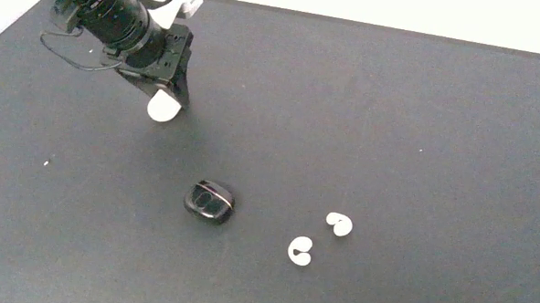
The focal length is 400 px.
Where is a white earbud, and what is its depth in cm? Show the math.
Position in the image: (301, 244)
Opposite edges: (297, 265), (301, 236)
Span in the image = sqrt((301 - 297)^2 + (265 - 236)^2) = 29 px
Actual span ≈ 3.0 cm
Depth = focal length * actual span / span in the image = 400 * 3.0 / 29 = 41.4 cm
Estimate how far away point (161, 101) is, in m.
0.530
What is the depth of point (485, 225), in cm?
40.5
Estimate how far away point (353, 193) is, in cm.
44.0
